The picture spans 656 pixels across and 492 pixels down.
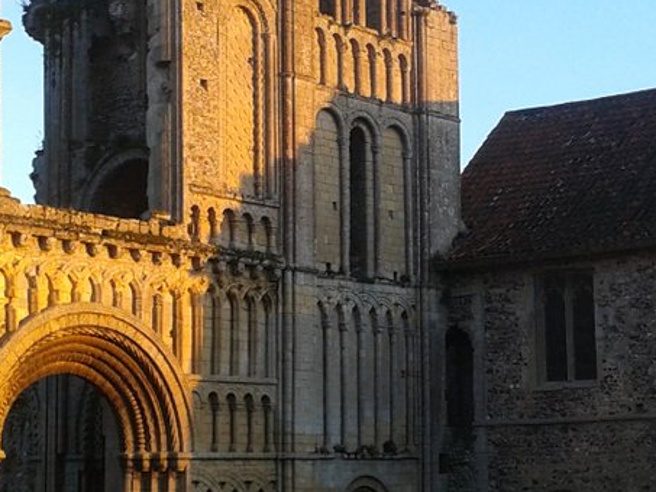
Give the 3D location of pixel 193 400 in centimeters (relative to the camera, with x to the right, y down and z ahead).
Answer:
(-219, 251, 2712)

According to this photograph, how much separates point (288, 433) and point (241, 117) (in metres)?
5.51

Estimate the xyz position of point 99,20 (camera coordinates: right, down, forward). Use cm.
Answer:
(-428, -422, 3134)

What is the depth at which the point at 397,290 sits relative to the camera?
31209 millimetres

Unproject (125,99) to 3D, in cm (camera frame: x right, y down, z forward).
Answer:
(-376, -273, 3106)

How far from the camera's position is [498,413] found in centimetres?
3086

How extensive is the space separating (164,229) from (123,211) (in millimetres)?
4831

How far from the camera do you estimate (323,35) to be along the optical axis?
30.7 m

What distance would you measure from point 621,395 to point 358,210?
6042mm

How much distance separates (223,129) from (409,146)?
4.96 m

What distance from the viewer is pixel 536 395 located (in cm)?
3032

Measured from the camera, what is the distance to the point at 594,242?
2931 cm

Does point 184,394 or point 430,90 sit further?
point 430,90

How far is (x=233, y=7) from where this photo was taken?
29.0m

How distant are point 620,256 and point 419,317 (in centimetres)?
430

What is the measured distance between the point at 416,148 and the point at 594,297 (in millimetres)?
4850

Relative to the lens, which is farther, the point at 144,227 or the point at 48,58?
the point at 48,58

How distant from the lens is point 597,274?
96.9 ft

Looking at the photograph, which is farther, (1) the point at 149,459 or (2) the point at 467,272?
(2) the point at 467,272

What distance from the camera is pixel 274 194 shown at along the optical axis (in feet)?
95.5

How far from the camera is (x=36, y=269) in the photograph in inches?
975
